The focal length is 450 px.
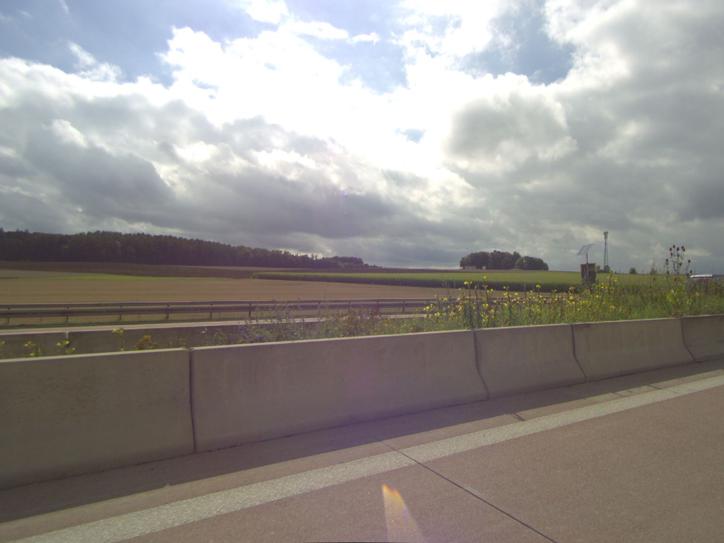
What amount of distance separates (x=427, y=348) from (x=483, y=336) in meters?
0.93

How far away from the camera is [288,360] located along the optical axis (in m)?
4.40

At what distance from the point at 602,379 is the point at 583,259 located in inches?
1564

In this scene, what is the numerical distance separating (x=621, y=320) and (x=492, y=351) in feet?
10.5

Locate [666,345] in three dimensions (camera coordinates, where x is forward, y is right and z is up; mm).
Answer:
(8371, 5693, -1318)

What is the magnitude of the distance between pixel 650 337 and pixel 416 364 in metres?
5.46

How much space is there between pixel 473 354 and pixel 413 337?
3.32ft

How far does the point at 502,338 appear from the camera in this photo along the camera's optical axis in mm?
6048

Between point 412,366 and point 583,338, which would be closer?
point 412,366

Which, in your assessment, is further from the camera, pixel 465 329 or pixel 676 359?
pixel 676 359

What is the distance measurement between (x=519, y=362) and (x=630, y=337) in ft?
9.90

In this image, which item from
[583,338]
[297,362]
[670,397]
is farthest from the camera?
[583,338]

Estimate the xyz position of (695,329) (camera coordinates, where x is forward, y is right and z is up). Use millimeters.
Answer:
(9096, 6777, -1138)

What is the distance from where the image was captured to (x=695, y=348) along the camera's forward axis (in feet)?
28.8

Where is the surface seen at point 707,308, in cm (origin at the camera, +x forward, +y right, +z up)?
(980, 755, -79)

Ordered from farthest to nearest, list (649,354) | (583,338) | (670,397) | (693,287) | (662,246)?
(693,287)
(662,246)
(649,354)
(583,338)
(670,397)

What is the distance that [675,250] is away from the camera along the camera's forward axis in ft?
29.3

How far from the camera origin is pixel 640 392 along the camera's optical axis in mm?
5813

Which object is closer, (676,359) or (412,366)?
(412,366)

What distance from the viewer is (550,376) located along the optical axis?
6246 millimetres

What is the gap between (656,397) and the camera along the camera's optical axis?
5836 millimetres

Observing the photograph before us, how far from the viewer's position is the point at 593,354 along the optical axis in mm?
7060

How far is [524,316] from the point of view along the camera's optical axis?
23.1 ft
